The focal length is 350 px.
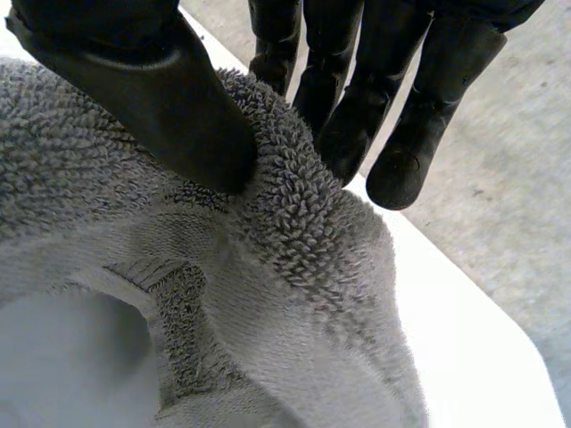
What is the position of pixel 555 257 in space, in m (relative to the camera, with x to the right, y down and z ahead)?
(0.400, 0.068, 0.510)

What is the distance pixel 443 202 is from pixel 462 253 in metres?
0.09

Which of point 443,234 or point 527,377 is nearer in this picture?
point 527,377

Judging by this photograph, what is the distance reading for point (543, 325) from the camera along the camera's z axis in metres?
0.54

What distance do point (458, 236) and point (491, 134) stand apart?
6.48 inches

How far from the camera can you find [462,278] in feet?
1.80

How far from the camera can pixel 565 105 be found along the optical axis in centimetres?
46.0

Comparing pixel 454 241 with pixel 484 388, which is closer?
pixel 484 388

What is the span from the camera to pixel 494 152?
0.51 metres

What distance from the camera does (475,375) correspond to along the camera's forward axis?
354mm

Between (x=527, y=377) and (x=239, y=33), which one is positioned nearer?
(x=527, y=377)

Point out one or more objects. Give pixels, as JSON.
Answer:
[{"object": "towel", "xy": [294, 224]}]

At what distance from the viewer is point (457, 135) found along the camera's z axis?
20.68 inches

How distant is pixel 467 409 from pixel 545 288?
13.06 inches

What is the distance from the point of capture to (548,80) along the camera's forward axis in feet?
1.51

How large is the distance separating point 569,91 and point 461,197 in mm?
189

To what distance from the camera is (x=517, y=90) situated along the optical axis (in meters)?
0.48

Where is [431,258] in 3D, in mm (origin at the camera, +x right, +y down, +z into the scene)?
(226, 72, 532)
